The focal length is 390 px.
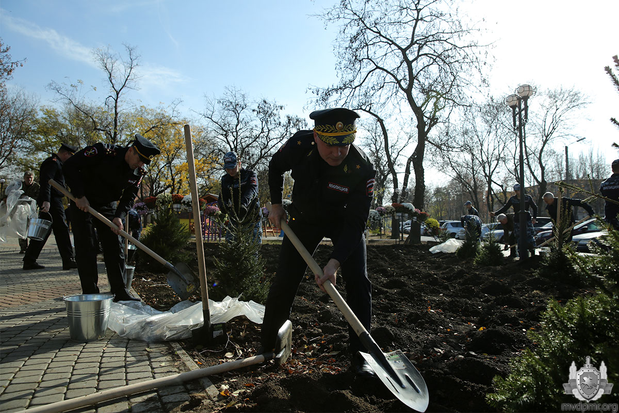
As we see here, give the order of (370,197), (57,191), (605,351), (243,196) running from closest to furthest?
(605,351)
(370,197)
(243,196)
(57,191)

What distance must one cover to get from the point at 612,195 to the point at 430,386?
731 centimetres

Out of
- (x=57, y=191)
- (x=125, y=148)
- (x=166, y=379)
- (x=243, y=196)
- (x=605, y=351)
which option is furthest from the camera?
(x=57, y=191)

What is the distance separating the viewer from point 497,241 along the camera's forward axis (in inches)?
379

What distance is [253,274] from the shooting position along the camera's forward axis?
454 centimetres

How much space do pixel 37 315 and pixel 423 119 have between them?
62.6 ft

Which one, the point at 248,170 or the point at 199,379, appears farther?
the point at 248,170

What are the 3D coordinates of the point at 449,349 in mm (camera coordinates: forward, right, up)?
(3191, 1137, -1166)

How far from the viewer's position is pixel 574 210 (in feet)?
43.2

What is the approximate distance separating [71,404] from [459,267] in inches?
312

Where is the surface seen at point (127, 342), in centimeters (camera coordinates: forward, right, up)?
(354, -165, -123)

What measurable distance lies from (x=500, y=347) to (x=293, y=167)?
2.24m

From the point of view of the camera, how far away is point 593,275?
5.57 ft

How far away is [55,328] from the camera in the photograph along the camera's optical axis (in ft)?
12.6

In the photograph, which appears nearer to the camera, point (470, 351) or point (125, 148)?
point (470, 351)

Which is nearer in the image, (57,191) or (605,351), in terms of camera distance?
(605,351)

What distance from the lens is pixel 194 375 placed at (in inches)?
102

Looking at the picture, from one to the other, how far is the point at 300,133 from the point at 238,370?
1883 millimetres

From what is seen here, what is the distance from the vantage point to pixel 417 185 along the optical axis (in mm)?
20359

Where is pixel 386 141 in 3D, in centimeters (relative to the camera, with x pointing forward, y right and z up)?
(2362, 462, 394)

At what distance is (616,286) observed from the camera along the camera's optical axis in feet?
5.24

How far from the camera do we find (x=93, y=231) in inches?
181

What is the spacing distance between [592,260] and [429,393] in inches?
50.6
